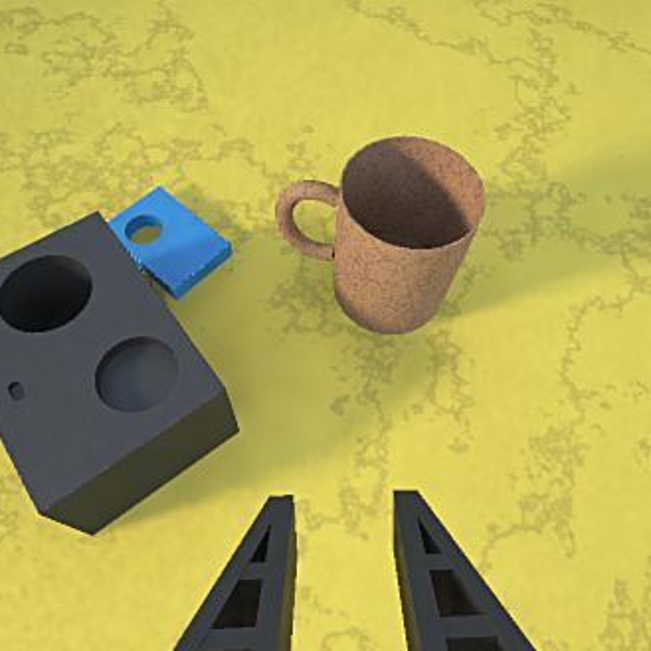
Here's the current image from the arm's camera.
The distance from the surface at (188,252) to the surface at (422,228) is 14.2 centimeters.
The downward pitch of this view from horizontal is 64°.
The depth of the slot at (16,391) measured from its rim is 0.3 centimeters.
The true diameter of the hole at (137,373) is 3.5 centimeters.
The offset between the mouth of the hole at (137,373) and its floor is 0.8 centimeters.
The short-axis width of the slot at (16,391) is 0.5 centimeters.
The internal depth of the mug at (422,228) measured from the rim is 8.3 centimeters.
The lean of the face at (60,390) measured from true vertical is 90°.
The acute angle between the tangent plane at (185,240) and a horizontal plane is 0°.
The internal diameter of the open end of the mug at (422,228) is 7.0 centimeters.
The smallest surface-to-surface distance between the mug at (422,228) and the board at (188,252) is 3.8 centimeters.
